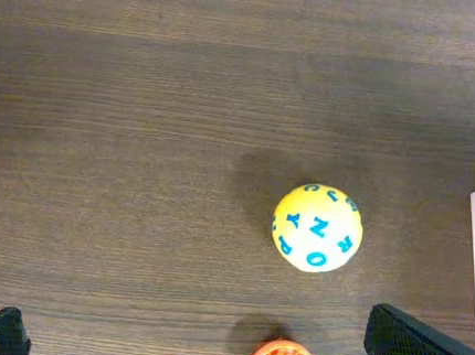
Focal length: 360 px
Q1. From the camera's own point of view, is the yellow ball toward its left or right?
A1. right

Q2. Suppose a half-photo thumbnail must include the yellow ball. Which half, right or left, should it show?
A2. right

